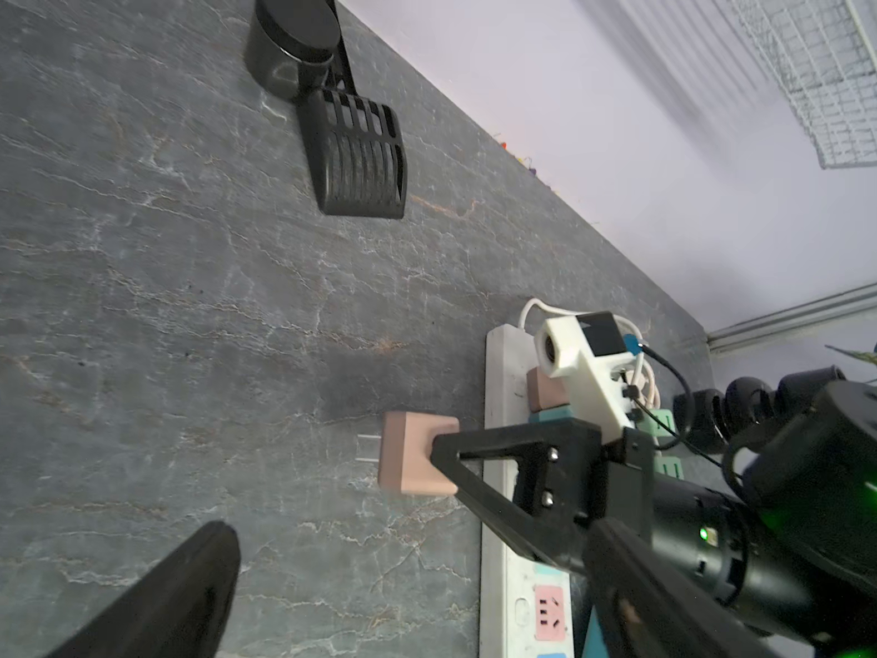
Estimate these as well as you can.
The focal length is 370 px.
wrist view, how much up or down to line the jaws with the power strip?
A) 204 millimeters down
B) 204 millimeters up
A
On which side, left or right, of the fingers is the power strip?
A) left
B) right
B
Does the TCP fall short of the power strip after 200 millimeters along its heading?
A) Yes
B) No
B
